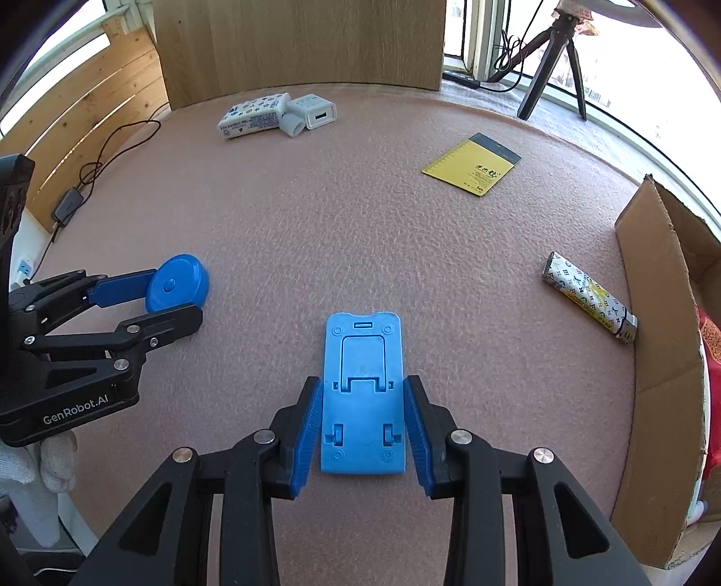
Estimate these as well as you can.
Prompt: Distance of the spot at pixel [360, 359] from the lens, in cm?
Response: Approx. 12.8 centimetres.

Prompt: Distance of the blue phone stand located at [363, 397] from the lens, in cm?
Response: Approx. 12.0 centimetres.

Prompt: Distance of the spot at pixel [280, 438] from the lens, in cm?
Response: Approx. 7.8 centimetres.

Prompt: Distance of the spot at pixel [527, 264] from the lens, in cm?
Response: Approx. 14.9 centimetres.

